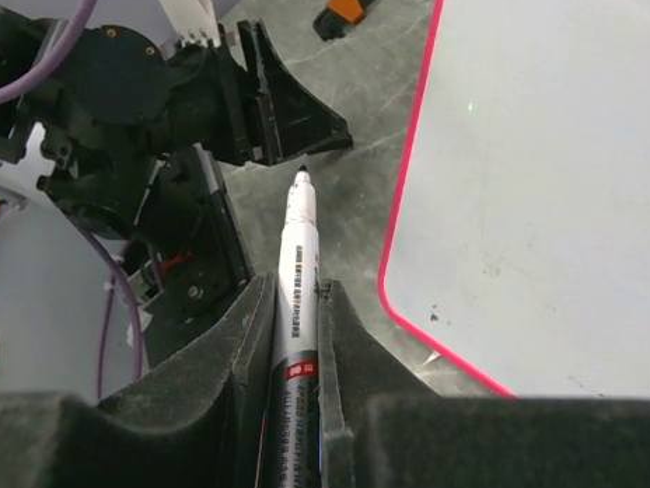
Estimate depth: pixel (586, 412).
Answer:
34 millimeters
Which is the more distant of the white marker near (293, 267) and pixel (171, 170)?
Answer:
Pixel (171, 170)
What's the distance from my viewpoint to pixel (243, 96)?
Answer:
410 millimeters
